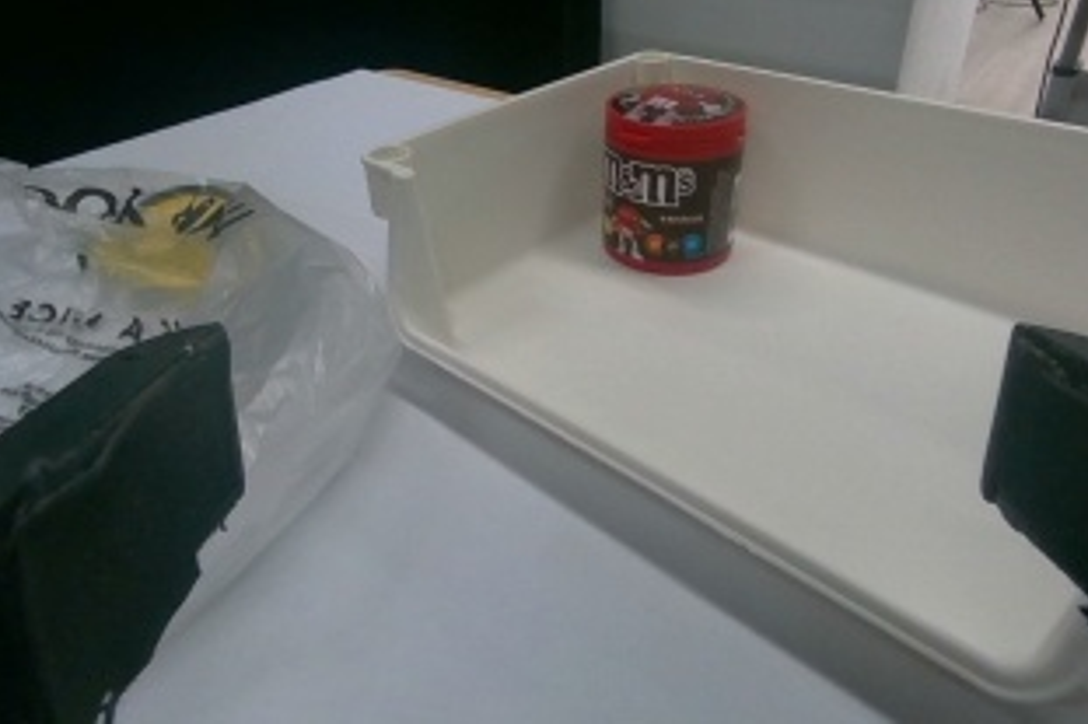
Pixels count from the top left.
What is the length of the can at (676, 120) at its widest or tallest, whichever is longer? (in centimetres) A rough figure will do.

About 9 cm, I think.

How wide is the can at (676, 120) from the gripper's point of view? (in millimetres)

It measures about 60 mm.

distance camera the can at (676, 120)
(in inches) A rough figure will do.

Maybe 13 in.

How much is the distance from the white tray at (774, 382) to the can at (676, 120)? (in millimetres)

roughly 118 mm

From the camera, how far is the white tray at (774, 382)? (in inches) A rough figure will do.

I'd say 12 in.

